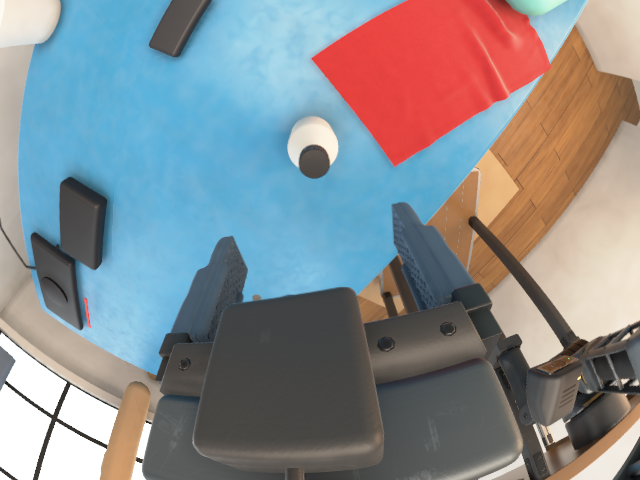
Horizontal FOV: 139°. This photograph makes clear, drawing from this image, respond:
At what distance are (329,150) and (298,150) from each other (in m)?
0.042

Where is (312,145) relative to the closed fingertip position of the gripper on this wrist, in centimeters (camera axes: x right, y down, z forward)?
(-0.6, -11.6, 15.5)

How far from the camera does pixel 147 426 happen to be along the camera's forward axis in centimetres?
107.8

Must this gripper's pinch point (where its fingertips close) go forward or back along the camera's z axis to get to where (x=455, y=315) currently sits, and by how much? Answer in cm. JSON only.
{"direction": "back", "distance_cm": 9.2}

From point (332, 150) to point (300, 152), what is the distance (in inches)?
1.89

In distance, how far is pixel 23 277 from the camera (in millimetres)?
1022

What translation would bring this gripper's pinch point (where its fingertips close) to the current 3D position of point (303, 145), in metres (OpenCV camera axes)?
(-0.018, -0.123, 0.173)

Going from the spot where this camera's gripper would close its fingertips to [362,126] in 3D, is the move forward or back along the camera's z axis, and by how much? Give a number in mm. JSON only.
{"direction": "forward", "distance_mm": 291}

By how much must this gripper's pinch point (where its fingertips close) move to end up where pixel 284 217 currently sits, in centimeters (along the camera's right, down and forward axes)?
(-7.1, -4.6, 38.8)

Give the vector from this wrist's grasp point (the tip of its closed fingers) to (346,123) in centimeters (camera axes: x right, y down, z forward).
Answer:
(5.1, -21.0, 28.7)

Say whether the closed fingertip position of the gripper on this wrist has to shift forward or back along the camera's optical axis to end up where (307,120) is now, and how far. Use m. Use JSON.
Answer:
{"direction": "forward", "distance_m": 0.229}

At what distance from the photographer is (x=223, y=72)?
14.90 inches

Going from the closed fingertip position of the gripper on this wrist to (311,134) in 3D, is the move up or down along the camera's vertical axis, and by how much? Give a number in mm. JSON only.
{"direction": "up", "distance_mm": 142}

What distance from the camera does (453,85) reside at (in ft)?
1.304

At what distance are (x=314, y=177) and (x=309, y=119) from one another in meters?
0.141

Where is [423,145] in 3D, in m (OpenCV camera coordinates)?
(0.200, -0.182, 0.461)

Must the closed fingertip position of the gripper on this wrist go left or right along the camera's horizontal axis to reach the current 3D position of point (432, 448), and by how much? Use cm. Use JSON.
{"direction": "right", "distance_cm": 2.6}

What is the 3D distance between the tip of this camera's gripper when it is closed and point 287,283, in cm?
50.8

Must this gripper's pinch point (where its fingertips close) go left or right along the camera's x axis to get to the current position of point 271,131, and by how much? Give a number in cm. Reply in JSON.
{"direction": "left", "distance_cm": 8.5}

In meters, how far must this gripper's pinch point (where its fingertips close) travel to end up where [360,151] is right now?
0.367
